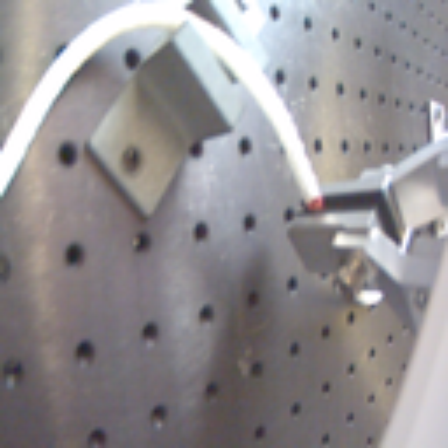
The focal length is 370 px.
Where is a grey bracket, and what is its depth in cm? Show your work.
Location: (180, 96)
Edges: (130, 85), (191, 142)
Apparent span = sqrt((191 - 130)^2 + (142 - 85)^2) = 83 px
Physical span: about 2.7 cm
Distance = focal length * physical span / apparent span = 370 * 2.7 / 83 = 12.0 cm
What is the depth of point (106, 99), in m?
0.116
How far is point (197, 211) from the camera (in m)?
0.139
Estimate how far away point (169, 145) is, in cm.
12.8
